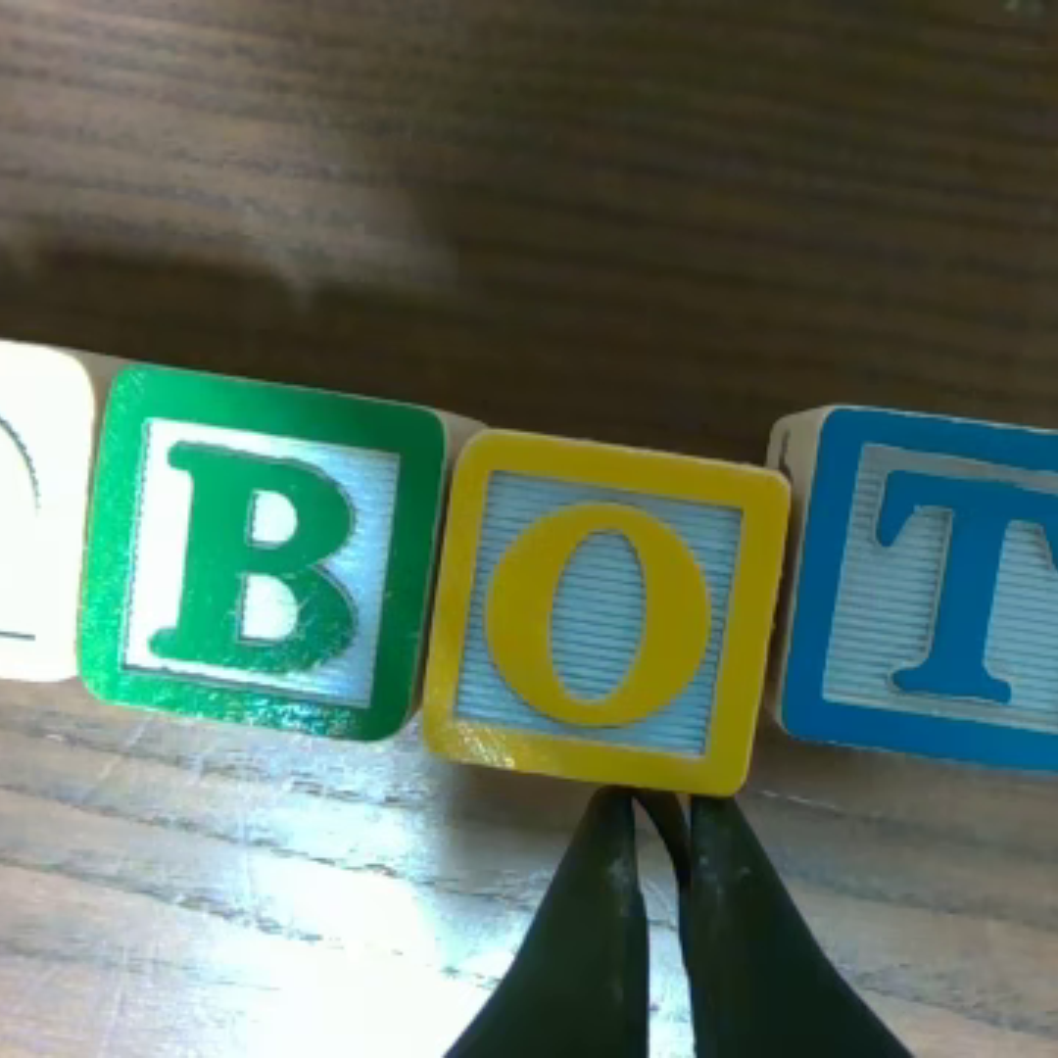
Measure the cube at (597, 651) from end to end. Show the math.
Real size ≈ 2.9 cm
Endpoints: (579, 776), (628, 447)
Apparent size = √((628 − 579)² + (776 − 447)²) = 333 px
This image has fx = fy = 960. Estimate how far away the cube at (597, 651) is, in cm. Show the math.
Depth = focal length × real size ÷ apparent size = 960 × 2.9 ÷ 333 = 8.4 cm
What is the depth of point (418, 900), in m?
0.117
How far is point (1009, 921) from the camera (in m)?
0.117
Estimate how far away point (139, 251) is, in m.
0.111
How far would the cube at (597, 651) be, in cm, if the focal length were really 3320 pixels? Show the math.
Depth = focal length × real size ÷ apparent size = 3320 × 2.9 ÷ 333 = 28.9 cm
